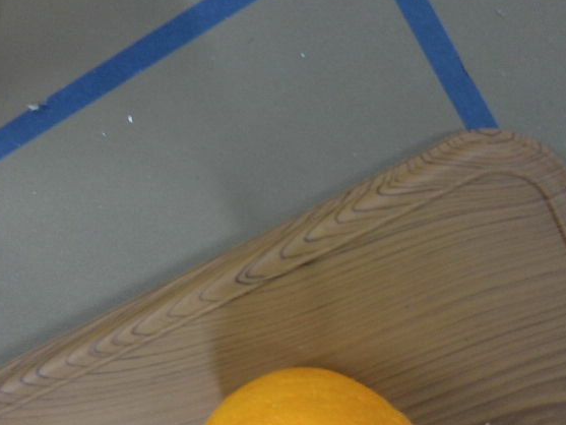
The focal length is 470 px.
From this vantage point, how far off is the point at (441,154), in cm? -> 16.0 centimeters
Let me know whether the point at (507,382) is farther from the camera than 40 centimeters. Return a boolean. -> false
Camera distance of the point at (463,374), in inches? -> 6.4 inches
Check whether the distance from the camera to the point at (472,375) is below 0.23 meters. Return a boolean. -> true
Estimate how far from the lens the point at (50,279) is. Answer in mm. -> 179 millimeters
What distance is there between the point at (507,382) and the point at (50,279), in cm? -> 17.1 centimeters
